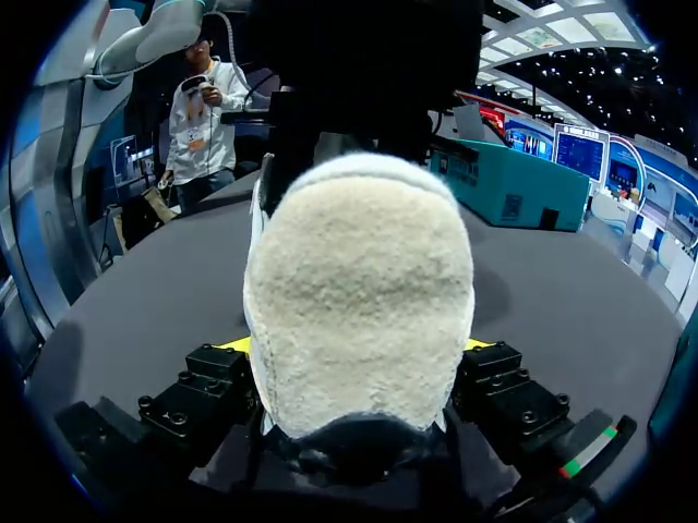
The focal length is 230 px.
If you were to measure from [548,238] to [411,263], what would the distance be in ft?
1.43

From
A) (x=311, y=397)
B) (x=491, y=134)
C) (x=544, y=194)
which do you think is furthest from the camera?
(x=491, y=134)

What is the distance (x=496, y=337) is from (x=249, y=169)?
270.4cm

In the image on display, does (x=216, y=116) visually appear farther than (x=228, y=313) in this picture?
Yes

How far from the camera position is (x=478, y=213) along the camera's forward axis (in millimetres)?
397

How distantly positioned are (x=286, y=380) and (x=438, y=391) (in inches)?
1.75

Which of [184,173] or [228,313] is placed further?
[184,173]

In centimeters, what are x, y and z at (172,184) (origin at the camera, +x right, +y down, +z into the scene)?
(-106.9, -39.1, 101.8)

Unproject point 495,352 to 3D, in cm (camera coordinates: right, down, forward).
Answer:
(5.5, 3.9, 7.1)

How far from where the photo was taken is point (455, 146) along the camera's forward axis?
0.11 m

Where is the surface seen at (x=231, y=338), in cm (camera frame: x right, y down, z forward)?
(-9.0, 6.4, 14.5)

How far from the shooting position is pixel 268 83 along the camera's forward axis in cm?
204.6

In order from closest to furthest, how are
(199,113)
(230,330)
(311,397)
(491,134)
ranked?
1. (311,397)
2. (230,330)
3. (199,113)
4. (491,134)

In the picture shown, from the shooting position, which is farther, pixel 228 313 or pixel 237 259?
pixel 237 259

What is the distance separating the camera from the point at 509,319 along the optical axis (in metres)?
0.16

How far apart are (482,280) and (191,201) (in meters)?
1.44

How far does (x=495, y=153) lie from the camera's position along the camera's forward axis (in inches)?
12.41

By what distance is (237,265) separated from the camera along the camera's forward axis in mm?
232

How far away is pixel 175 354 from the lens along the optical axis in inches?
4.72

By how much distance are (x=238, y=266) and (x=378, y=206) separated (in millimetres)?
221

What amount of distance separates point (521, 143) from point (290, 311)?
7.60 metres

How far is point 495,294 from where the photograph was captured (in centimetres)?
19.2

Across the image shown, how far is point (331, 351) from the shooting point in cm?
5.5
